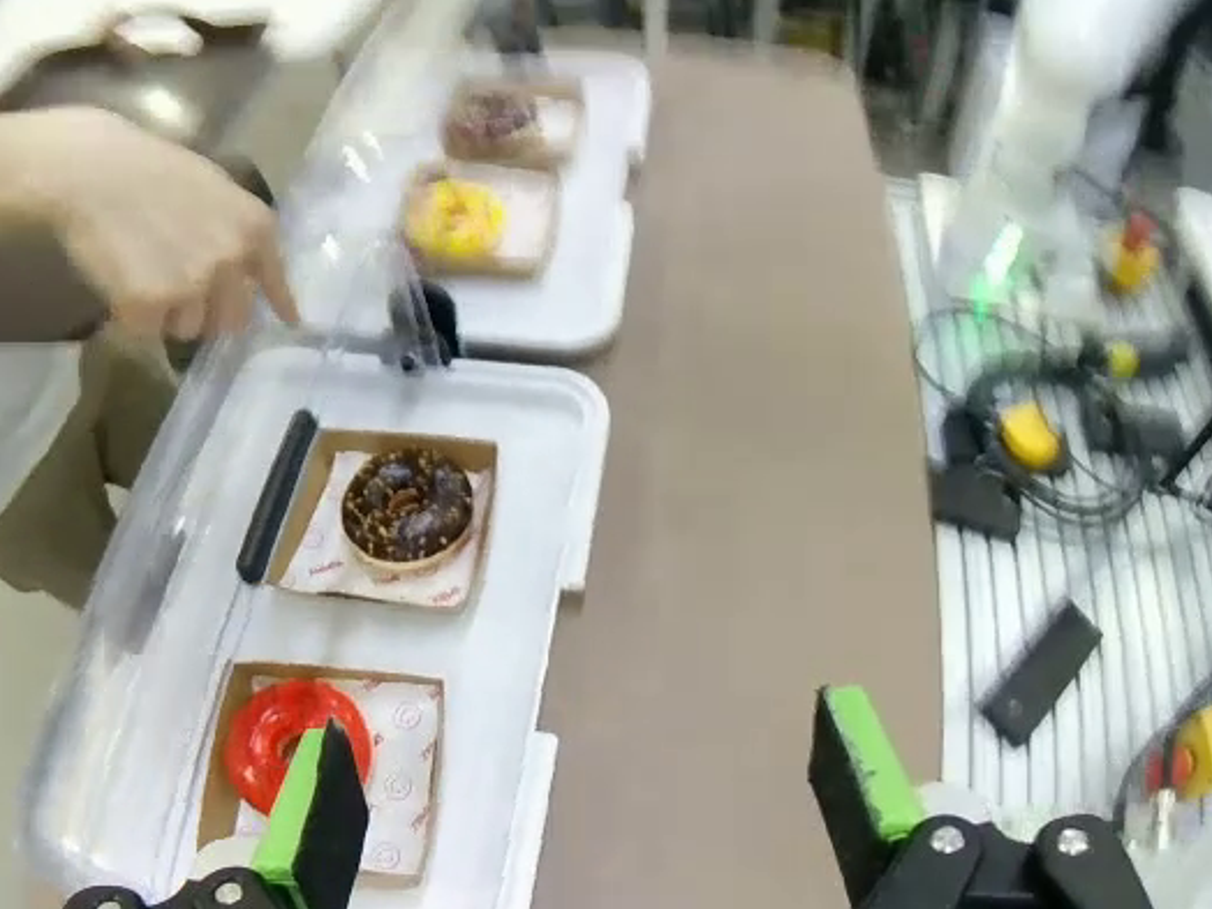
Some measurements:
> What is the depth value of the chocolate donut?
The range from the camera to the chocolate donut is 57.6 cm.
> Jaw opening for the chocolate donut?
To fit around the chocolate donut, the fingers should spread 9.0 cm.
